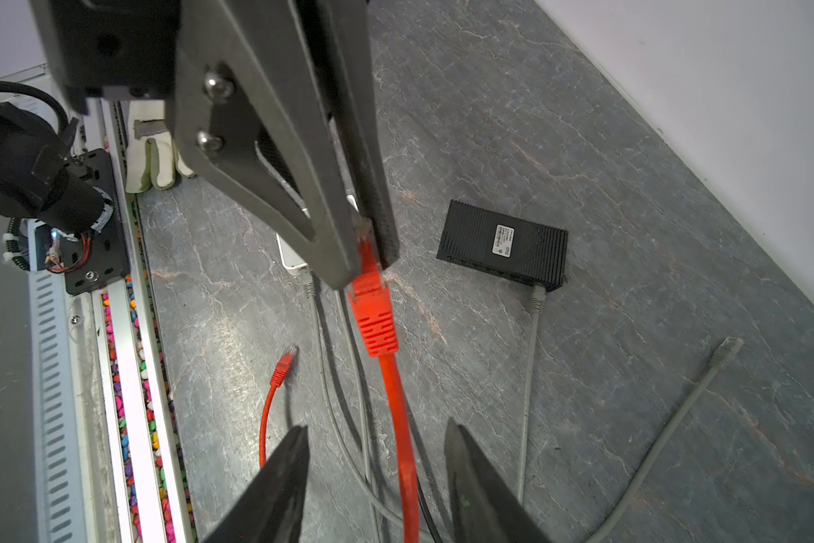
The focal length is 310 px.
Would the hand remain short of the black ribbed plastic switch at (x=493, y=243) following a 380 millimetres forward move along its axis? (Y/N)
N.
How far do I shift left or right to line up with the black ribbed plastic switch at (x=493, y=243), in mm? Digits only. Positive means left.
-140
